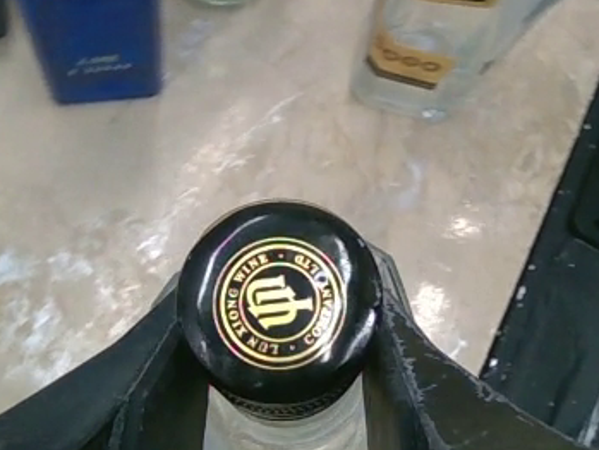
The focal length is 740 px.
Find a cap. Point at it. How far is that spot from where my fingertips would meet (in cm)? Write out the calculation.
Where the fingertips would meet: pixel (285, 298), depth: about 14.8 cm
Cap: pixel (280, 277), depth: about 11.2 cm
Forward = object depth - fingertip depth = 11.2 - 14.8 = -3.6 cm
Right of the fingertips: about 0.1 cm
Down from the fingertips: about -0.9 cm
Distance = sqrt(forward^2 + right^2 + down^2) = sqrt((-3.6)^2 + 0.1^2 + (-0.9)^2) = 3.7 cm
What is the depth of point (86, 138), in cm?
39.1
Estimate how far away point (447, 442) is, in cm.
7.3
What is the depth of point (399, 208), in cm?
41.3
